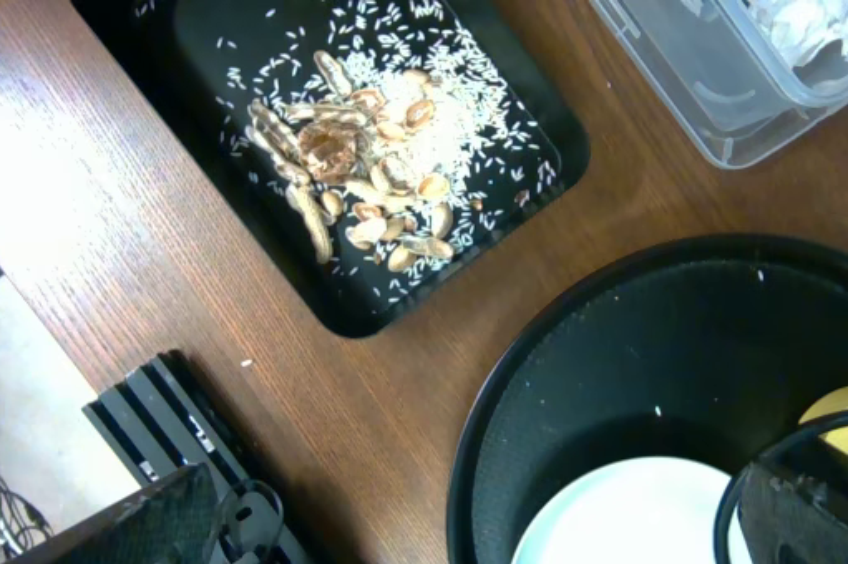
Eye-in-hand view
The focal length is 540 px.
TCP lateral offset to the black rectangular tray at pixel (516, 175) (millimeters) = 21 right
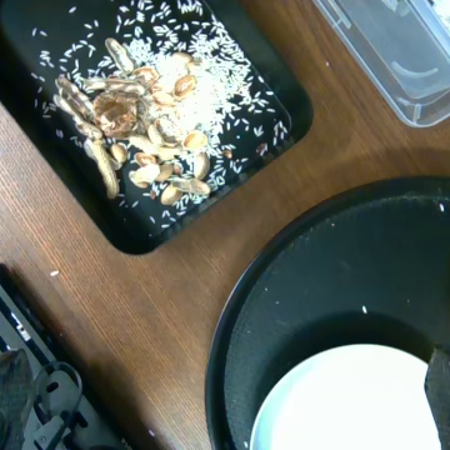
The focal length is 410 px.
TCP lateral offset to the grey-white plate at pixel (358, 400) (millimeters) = 110 right
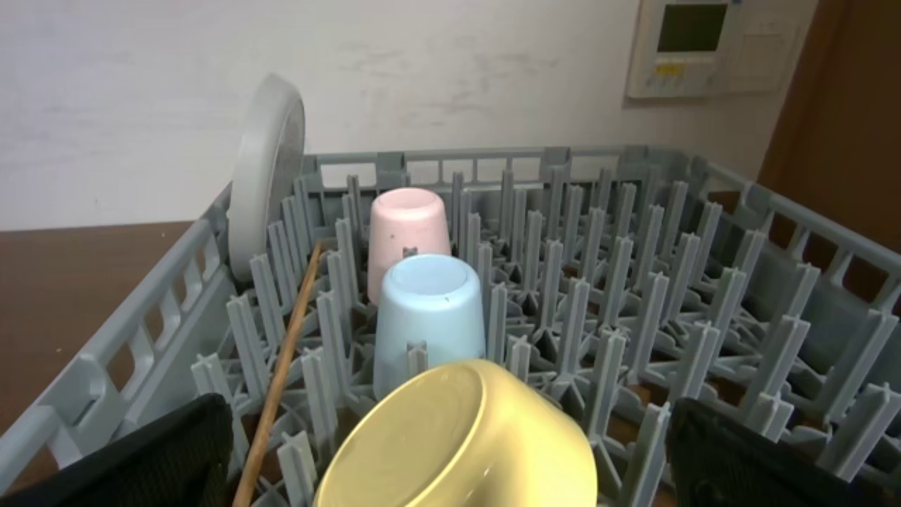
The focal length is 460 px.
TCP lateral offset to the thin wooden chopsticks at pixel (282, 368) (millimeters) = 116 left
